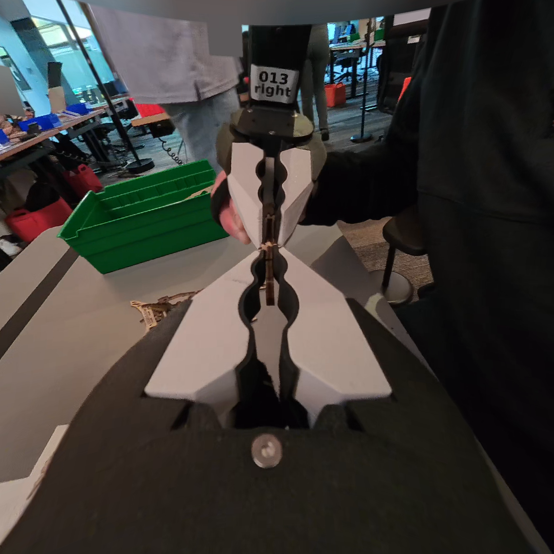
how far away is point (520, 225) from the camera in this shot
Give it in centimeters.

18 cm

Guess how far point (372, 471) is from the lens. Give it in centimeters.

5 cm

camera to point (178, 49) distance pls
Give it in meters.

0.73 m

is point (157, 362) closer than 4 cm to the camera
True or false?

false

